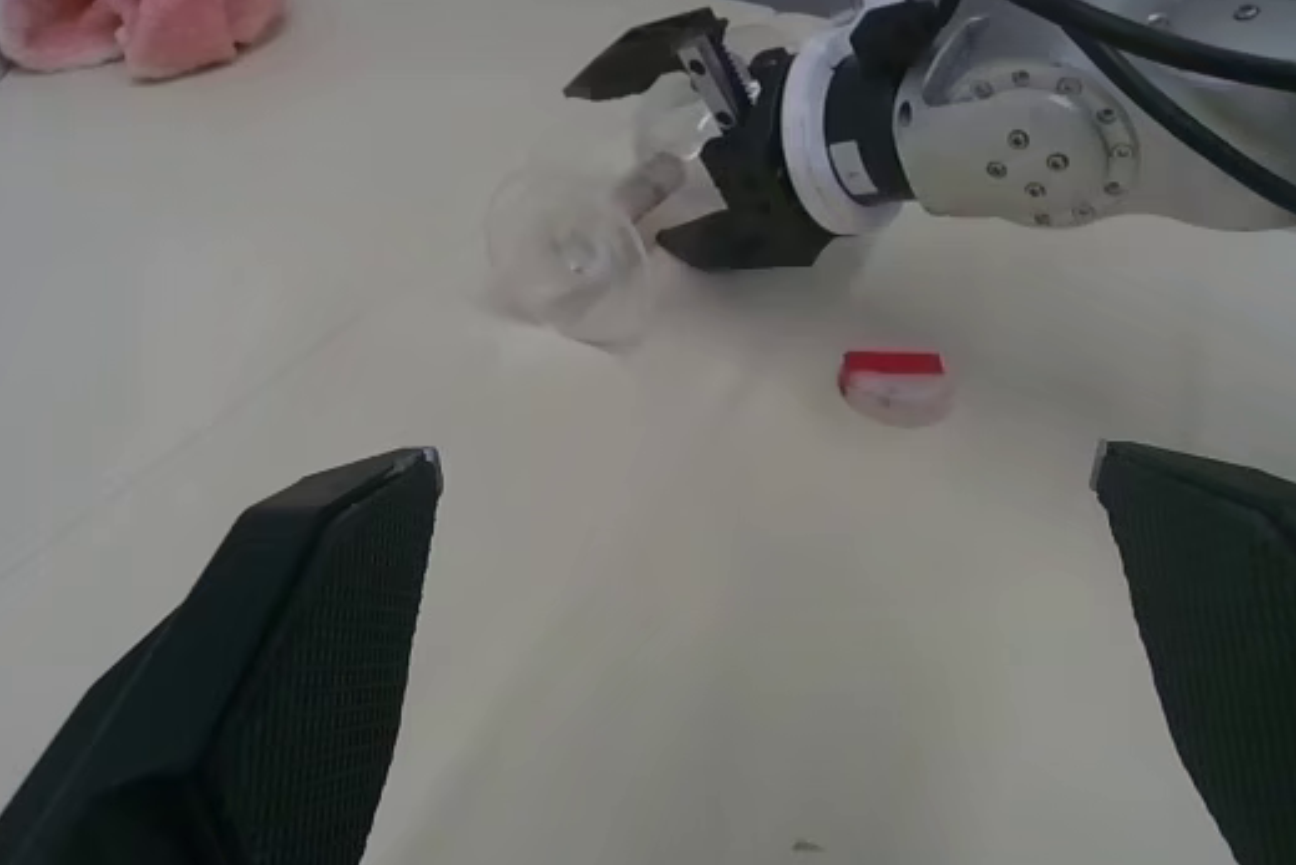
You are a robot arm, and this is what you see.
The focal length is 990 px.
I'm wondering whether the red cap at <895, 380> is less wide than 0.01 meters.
no
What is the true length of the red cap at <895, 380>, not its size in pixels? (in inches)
1.5
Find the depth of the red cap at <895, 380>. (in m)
0.327
